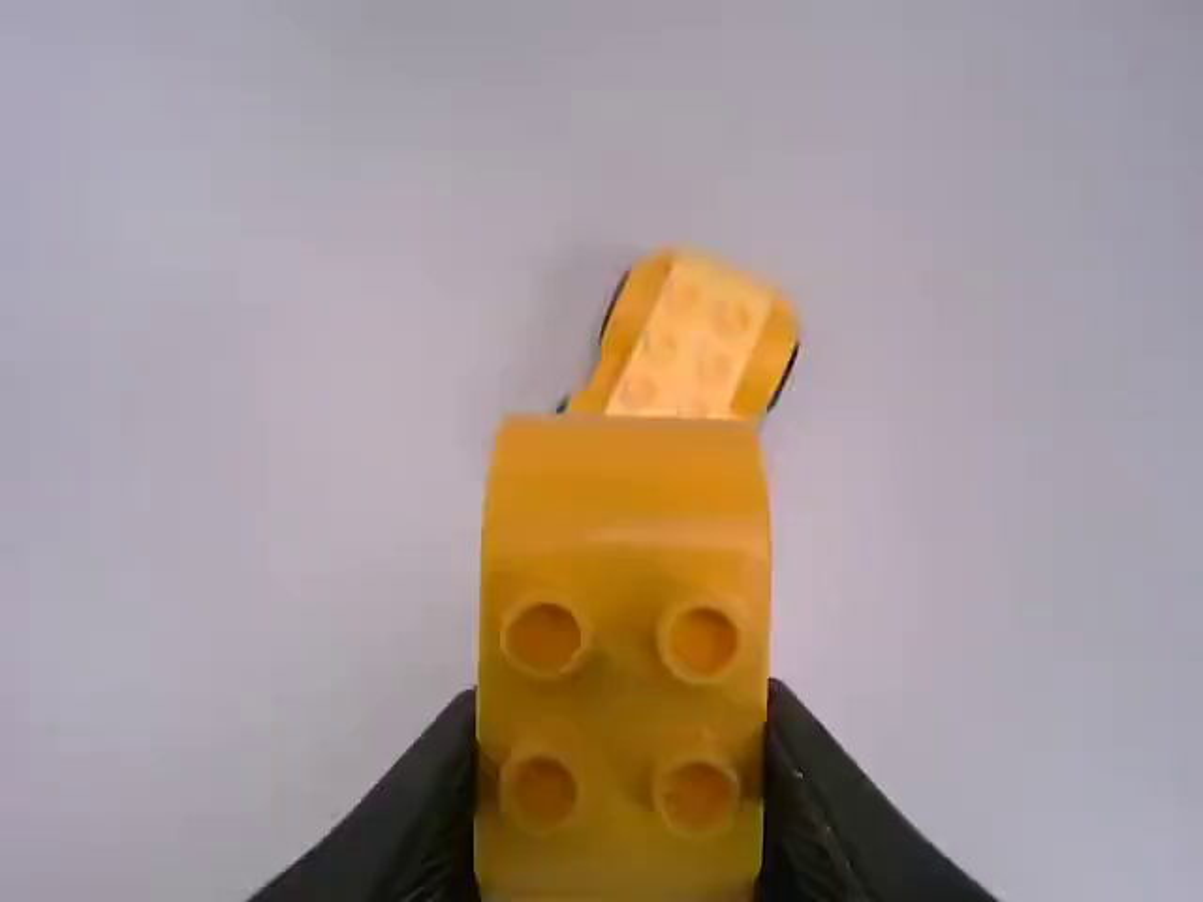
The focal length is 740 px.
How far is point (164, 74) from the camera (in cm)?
26.6
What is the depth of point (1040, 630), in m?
0.239
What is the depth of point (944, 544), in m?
0.243
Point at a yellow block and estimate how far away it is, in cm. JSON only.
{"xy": [624, 690], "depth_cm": 7.9}
